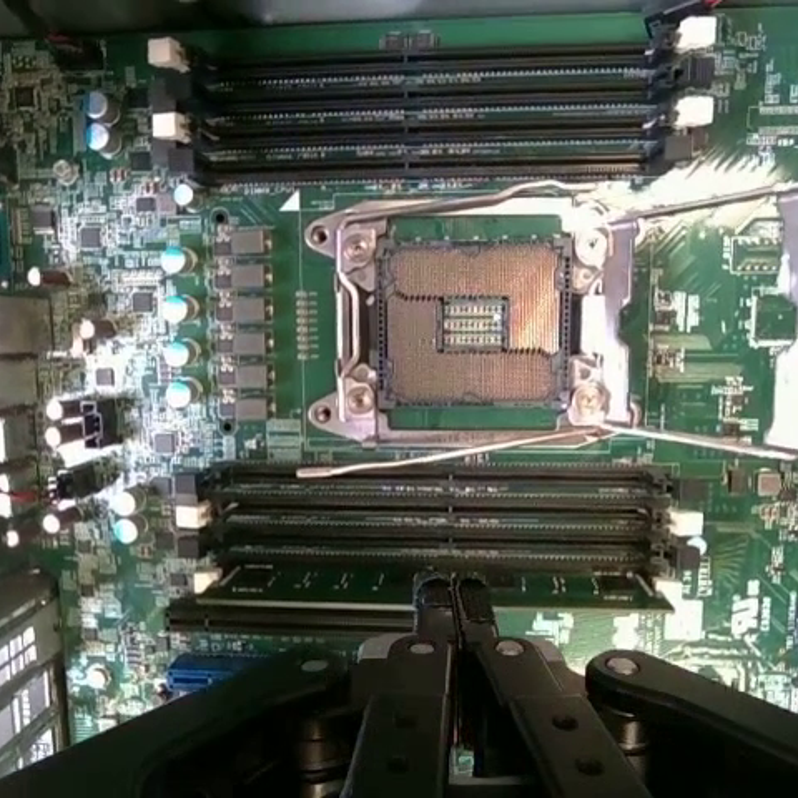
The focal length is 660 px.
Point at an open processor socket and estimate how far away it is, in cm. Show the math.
Position in the image: (471, 325)
Edge pixels: (378, 323), (567, 323)
Apparent size = 567 − 378 = 189 px
True size ≈ 5.8 cm
Depth = focal length × true size ÷ apparent size = 660 × 5.8 ÷ 189 = 20.3 cm
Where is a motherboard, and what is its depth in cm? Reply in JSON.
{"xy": [707, 331], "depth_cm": 19.7}
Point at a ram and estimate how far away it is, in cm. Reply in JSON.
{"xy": [373, 584], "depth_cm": 19.9}
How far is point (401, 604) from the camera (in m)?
0.190
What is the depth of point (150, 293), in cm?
21.0
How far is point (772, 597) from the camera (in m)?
0.207
